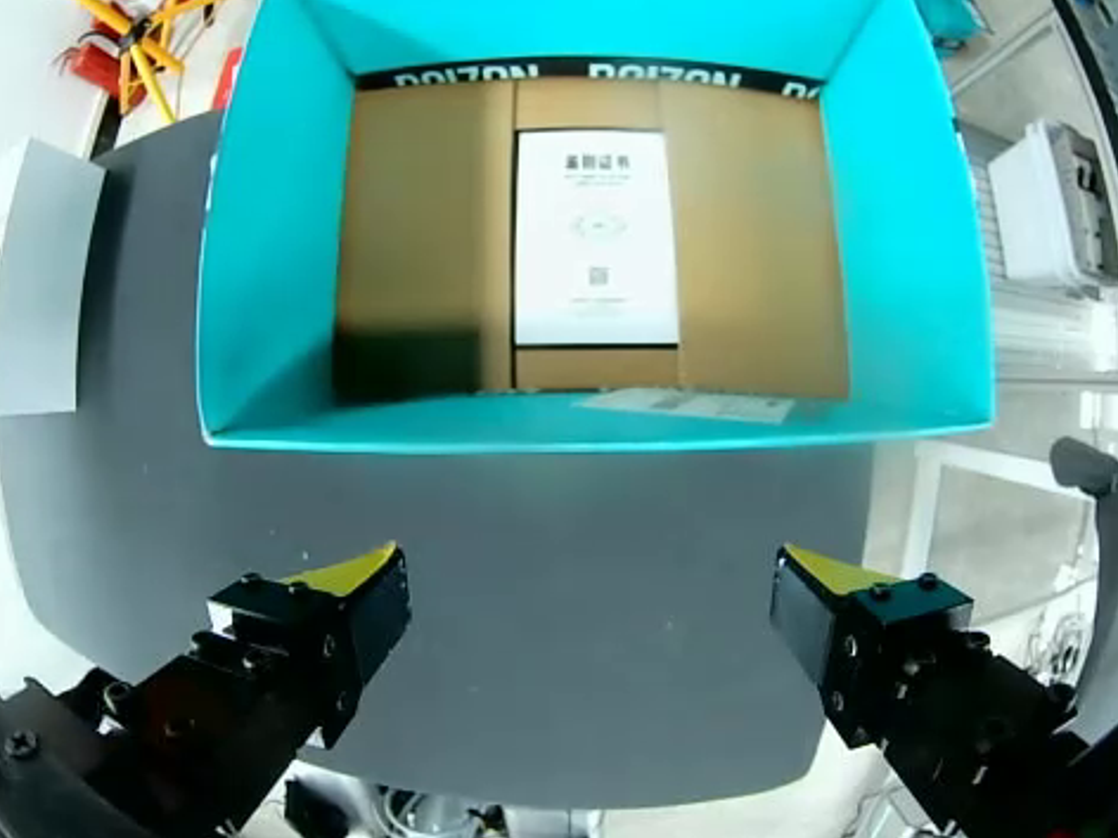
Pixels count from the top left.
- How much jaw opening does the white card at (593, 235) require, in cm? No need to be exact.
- Maybe 11 centimetres.
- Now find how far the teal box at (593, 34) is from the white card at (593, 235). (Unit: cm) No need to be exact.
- It's about 15 centimetres.
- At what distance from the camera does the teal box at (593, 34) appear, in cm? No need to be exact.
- 29 centimetres from the camera.
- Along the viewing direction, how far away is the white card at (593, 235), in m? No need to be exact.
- The white card at (593, 235) sits about 0.34 metres away.
